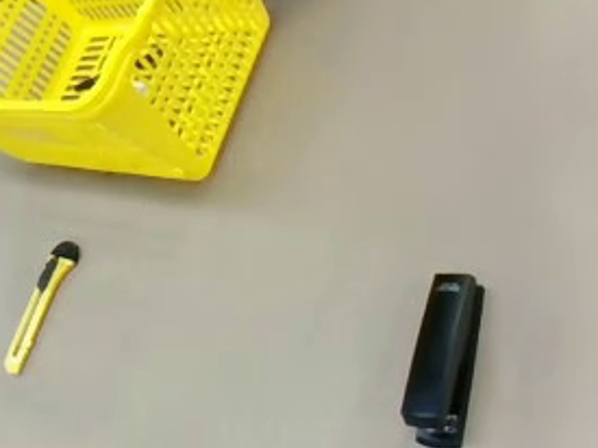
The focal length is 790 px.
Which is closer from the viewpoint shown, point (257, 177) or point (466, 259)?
point (466, 259)

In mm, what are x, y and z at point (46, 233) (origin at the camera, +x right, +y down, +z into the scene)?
(-267, 9, 806)

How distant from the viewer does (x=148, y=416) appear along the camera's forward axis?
0.649m

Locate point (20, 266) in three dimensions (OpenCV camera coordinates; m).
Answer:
(-0.296, 0.044, 0.803)

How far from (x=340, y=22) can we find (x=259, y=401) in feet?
1.199

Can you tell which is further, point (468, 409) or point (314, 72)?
point (314, 72)

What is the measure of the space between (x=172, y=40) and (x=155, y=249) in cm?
20.3

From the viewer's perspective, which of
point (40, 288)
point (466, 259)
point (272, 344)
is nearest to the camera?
point (466, 259)

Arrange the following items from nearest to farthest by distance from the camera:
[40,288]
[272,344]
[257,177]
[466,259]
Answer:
1. [466,259]
2. [272,344]
3. [257,177]
4. [40,288]

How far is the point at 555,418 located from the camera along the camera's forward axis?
50.5cm

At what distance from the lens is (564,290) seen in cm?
54.1

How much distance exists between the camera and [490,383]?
53.6cm

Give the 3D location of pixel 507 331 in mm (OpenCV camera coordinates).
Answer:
(150, 75, 546)

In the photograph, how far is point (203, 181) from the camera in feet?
2.407

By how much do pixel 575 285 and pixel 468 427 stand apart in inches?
4.93

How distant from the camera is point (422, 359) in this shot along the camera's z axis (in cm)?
51.7

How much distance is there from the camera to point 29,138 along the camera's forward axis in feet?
2.393

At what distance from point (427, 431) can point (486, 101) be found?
27.6 cm

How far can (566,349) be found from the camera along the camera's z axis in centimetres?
52.1

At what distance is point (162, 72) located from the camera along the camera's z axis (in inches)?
24.35

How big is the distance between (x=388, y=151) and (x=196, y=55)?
0.182 m

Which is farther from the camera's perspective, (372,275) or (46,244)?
(46,244)

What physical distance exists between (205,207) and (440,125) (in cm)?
22.7
